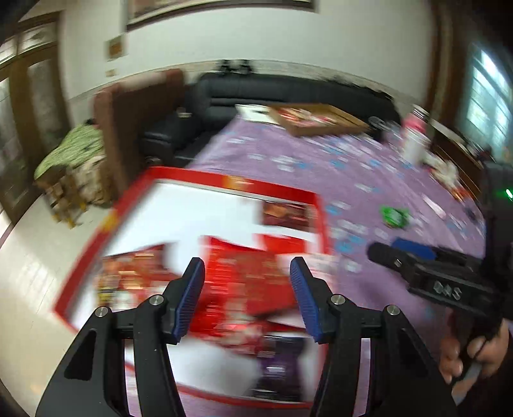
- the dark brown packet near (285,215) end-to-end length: 7.1 cm
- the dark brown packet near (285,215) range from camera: 25.9 cm
